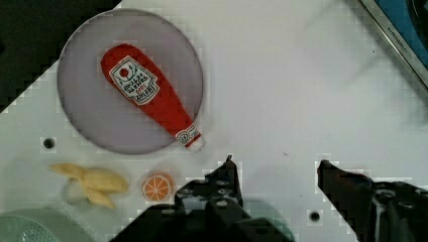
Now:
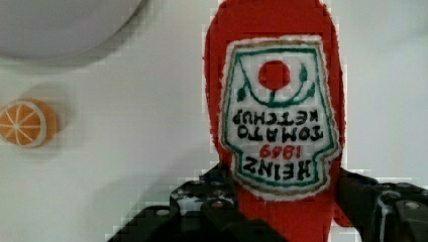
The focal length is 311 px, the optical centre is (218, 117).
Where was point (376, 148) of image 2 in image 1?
[258, 70]
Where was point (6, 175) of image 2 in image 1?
[64, 145]
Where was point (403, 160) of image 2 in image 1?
[273, 72]
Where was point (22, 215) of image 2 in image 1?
[81, 162]
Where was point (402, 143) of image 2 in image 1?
[271, 63]
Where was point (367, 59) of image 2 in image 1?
[242, 23]
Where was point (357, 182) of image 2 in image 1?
on the gripper
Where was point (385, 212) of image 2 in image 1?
on the gripper
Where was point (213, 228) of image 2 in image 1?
on the gripper
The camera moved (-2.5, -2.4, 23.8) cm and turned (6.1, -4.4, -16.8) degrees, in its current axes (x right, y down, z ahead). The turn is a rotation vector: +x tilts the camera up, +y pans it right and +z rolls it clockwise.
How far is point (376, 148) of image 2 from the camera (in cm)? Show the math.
In image 1: (258, 70)
Lens distortion: small
Without the rotation = (258, 70) rotated by (-6.1, 4.4, 16.8) degrees = (289, 120)
Parallax in x = 289 - 376 = -87 px
Pixels from centre = 289 - 218 = 71 px
Depth = (focal length × move right - pixels from centre × move ahead) / parallax = (311 × (-2.5) - 71 × 23.8) / (-87) = (-777.5 - 1689.8) / (-87) = -2467.3 / (-87) = 28.4 cm
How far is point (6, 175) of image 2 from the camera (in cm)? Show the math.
In image 1: (64, 145)
Lens distortion: small
Without the rotation = (64, 145) rotated by (-6.1, 4.4, 16.8) degrees = (85, 135)
Parallax in x = 85 - 6 = 79 px
Pixels from centre = 85 - 218 = -133 px
Depth = (focal length × move right - pixels from centre × move ahead) / parallax = (311 × (-2.5) - (-133) × 23.8) / 79 = (-777.5 - (-3165.4)) / 79 = 2387.9 / 79 = 30.2 cm
